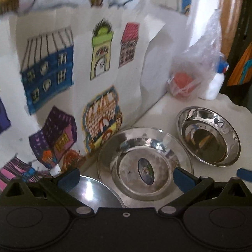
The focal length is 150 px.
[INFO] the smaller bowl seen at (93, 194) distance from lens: 17.2 cm
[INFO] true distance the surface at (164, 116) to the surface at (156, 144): 9.1 cm
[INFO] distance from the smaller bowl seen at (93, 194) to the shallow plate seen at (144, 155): 12.3 cm
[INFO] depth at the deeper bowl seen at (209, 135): 29.4 cm
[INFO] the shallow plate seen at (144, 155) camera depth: 26.2 cm
